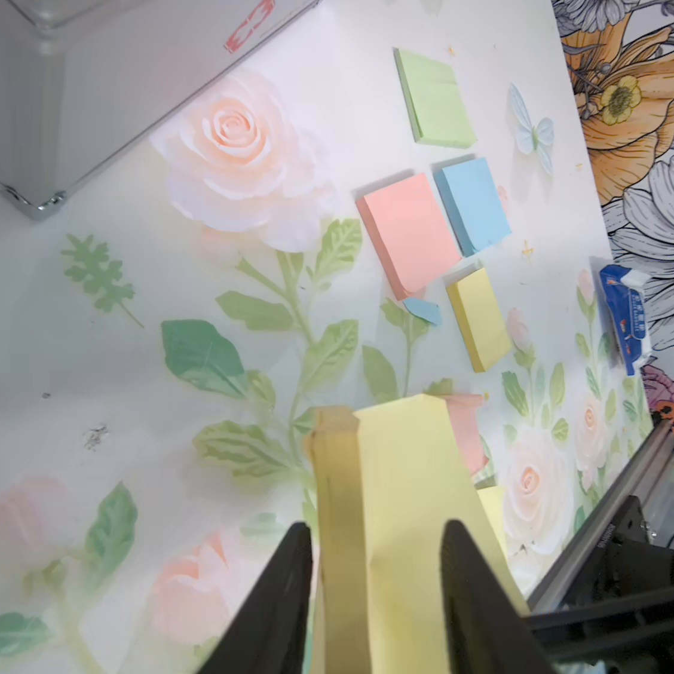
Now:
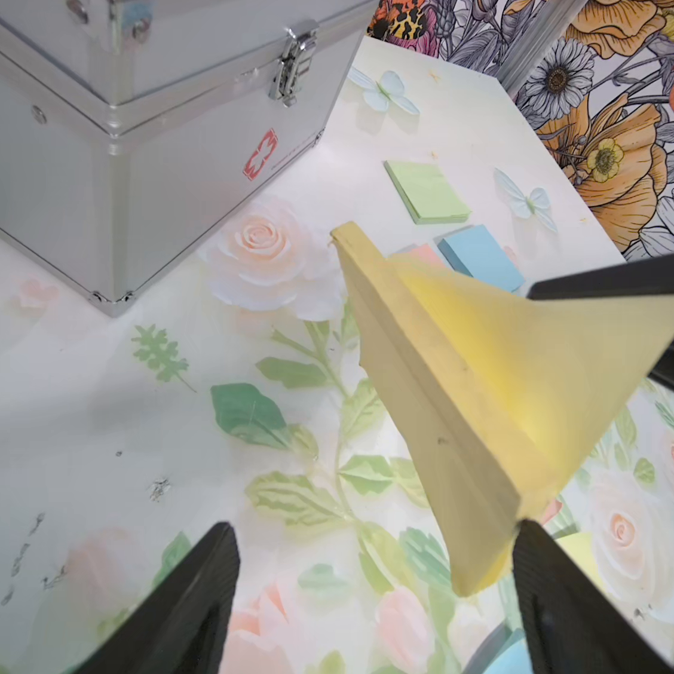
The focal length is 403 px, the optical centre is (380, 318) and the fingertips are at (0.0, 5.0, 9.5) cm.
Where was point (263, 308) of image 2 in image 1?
[230, 228]
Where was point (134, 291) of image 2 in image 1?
[66, 190]
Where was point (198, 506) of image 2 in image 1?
[140, 456]
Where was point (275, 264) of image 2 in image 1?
[249, 171]
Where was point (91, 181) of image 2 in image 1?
[11, 68]
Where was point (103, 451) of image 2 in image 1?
[24, 392]
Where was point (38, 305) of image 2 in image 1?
out of view
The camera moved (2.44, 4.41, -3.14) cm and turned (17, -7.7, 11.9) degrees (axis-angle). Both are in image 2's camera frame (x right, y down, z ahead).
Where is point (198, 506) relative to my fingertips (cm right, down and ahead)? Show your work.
In image 1: (140, 456)
Lens distortion: small
Without the rotation = (140, 456) rotated by (-17, 7.7, -11.9) degrees = (222, 643)
Disparity in y = 643 - 506 = 137 px
Pixels from centre = 643 - 318 = 325 px
Depth = (focal length * move down - pixels from centre * move ahead) / disparity = (403 * 4.41 - 325 * (-3.14)) / 137 = (1777.23 - (-1020.5)) / 137 = 2797.73 / 137 = 20.4 cm
Right of the camera ~ -9.3 cm
Down from the camera ~ 9.0 cm
From the fingertips = (right, down, depth) - fingertips = (-9.3, 9.0, 20.4) - (0.0, 5.0, 9.5) = (-9.3, 4.0, 10.9) cm
Between the fingers? no
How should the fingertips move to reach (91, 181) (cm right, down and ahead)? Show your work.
In image 1: (11, 68)
Lens distortion: small
Without the rotation = (11, 68) rotated by (-17, 7.7, -11.9) degrees = (104, 285)
Disparity in y = 285 - 181 = 104 px
Pixels from centre = 285 - 318 = -33 px
Depth = (focal length * move down - pixels from centre * move ahead) / disparity = (403 * 4.41 - (-33) * (-3.14)) / 104 = (1777.23 - 103.62) / 104 = 1673.61 / 104 = 16.1 cm
Right of the camera ~ -11.5 cm
Down from the camera ~ -5.2 cm
From the fingertips = (right, down, depth) - fingertips = (-11.5, -5.2, 16.1) - (0.0, 5.0, 9.5) = (-11.5, -10.2, 6.6) cm
Between the fingers? no
